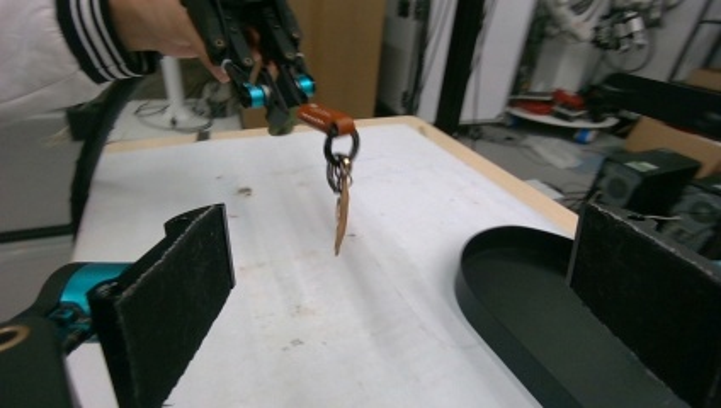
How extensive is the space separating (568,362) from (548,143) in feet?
8.406

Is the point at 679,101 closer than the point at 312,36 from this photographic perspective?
Yes

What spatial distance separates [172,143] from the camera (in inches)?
22.79

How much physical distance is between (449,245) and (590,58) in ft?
10.630

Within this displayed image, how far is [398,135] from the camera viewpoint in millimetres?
669

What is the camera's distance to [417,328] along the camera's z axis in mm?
300

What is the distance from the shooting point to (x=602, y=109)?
272.6 centimetres

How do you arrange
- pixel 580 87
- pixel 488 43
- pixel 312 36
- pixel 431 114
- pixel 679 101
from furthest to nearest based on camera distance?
pixel 580 87
pixel 488 43
pixel 431 114
pixel 312 36
pixel 679 101

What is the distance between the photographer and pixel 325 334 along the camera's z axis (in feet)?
0.947

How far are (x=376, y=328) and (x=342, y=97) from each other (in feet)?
6.282

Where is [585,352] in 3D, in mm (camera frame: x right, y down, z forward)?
(179, 119, 291)

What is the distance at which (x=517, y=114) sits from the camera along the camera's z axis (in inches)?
107.08

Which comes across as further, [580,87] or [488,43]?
[580,87]

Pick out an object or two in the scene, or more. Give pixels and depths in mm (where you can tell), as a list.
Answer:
- tray (512, 281): 356 mm
- thin brown tag (340, 215)

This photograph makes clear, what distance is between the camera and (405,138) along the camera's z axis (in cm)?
66.0

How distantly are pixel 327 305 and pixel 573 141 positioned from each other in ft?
9.133

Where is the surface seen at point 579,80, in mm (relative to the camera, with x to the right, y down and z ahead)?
(1728, -970, 2901)

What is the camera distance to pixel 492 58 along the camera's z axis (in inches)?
91.43
